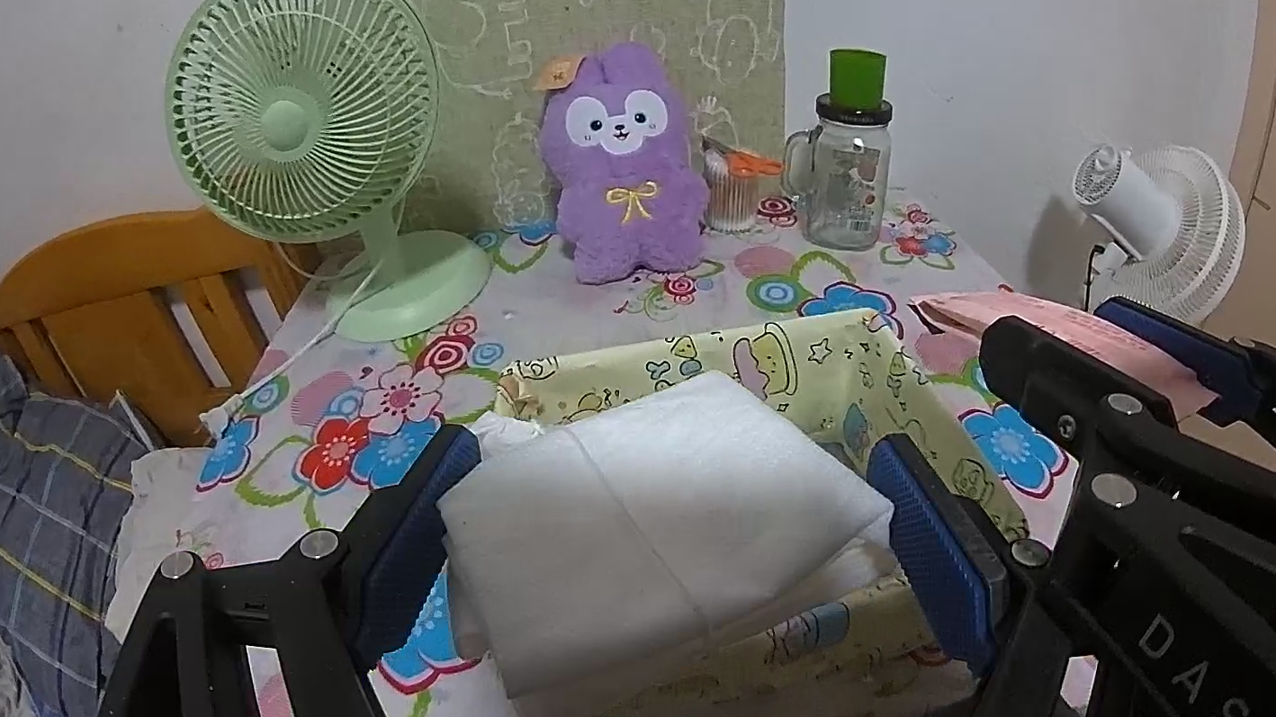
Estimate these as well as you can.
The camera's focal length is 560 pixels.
Taking x to grow rightward, would the offset dx = x_centre - x_object for the desk fan be negative or positive?
[A] positive
[B] negative
A
If a marble started at the desk fan and rolled straight toward the right edge of the photo, would it cross the photo's centre line?
[A] yes
[B] no
A
Is the sign of range_to(the desk fan) minus range_to(the plush rabbit) positive or negative?
[A] negative
[B] positive
A
